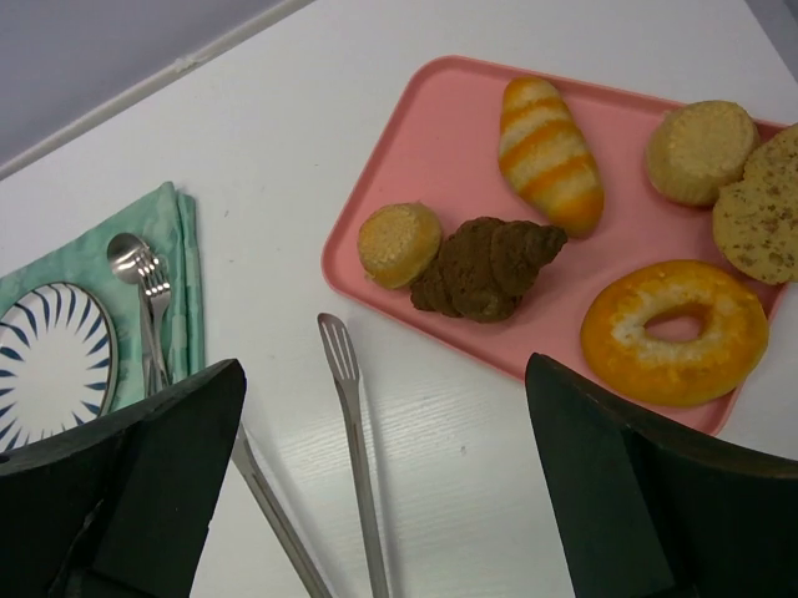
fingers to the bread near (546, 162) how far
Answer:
0.22 meters
